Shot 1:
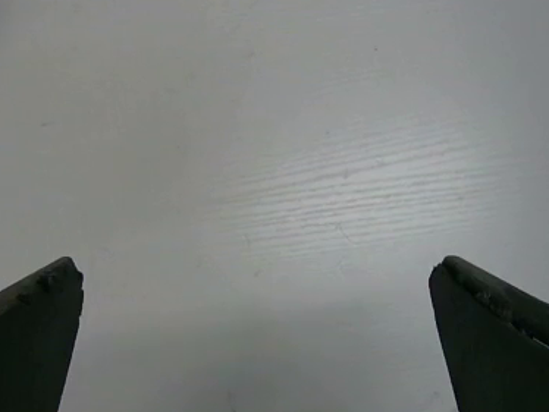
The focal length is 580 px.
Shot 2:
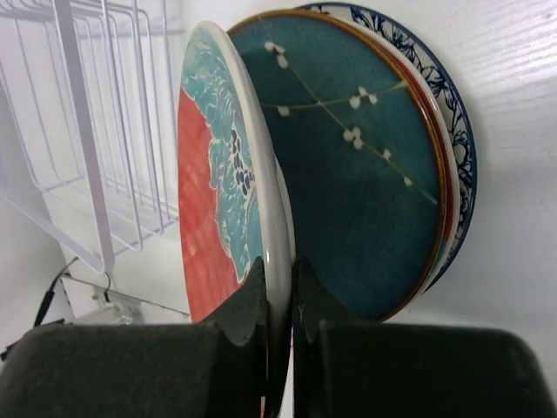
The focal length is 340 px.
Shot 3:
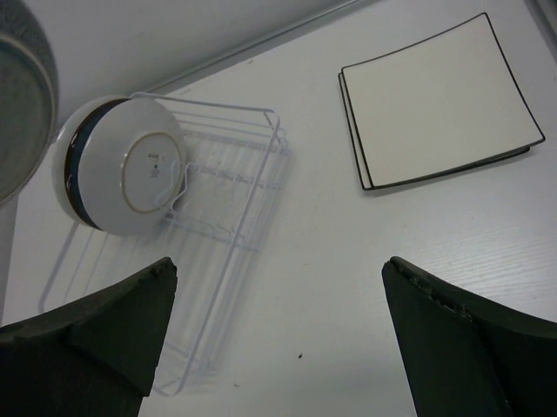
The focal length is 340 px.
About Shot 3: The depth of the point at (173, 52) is 67.0 centimetres.
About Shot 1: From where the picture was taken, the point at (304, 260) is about 37.8 centimetres away.
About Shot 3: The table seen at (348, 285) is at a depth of 48.0 centimetres.
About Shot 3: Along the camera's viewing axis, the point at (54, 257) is 72.0 centimetres out.
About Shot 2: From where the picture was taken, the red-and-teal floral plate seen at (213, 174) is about 21.6 centimetres away.
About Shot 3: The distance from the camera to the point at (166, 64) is 69.8 centimetres.
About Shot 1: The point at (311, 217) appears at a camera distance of 38.0 centimetres.
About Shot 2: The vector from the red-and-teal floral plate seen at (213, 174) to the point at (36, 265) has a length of 81.3 centimetres.
